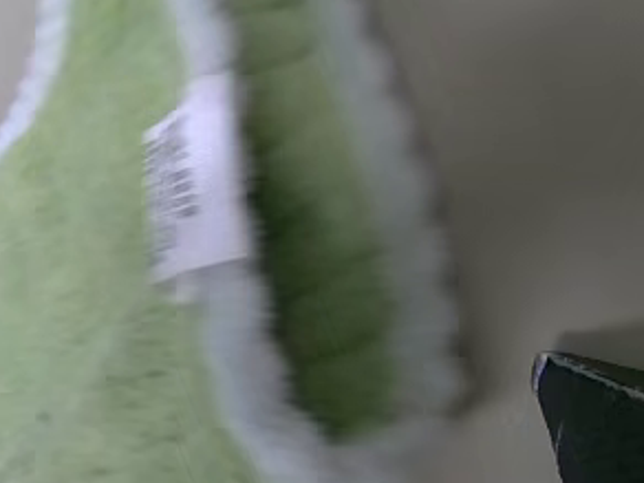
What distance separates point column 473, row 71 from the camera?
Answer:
approx. 10.8 centimeters
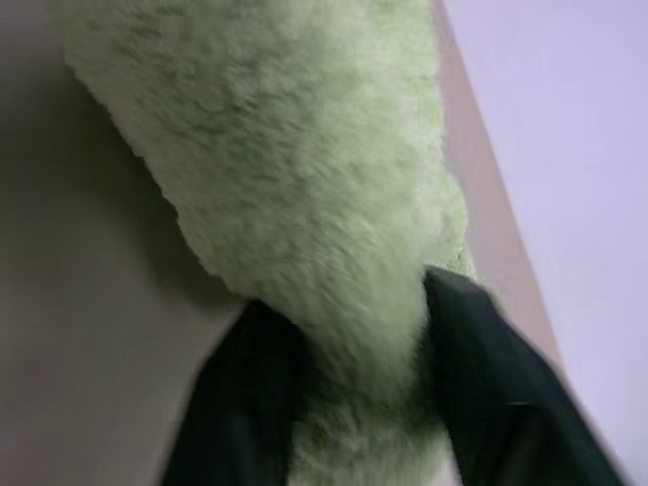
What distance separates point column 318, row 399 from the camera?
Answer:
approx. 7.1 centimeters
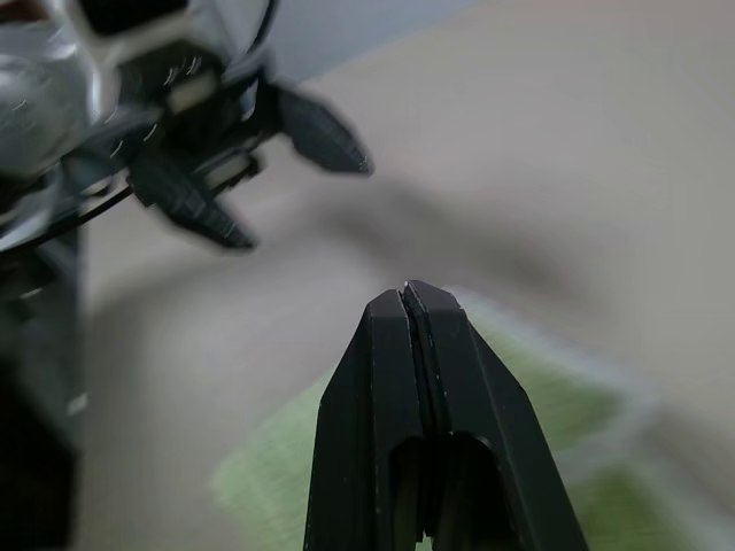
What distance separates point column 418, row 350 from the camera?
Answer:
approx. 7.2 centimeters
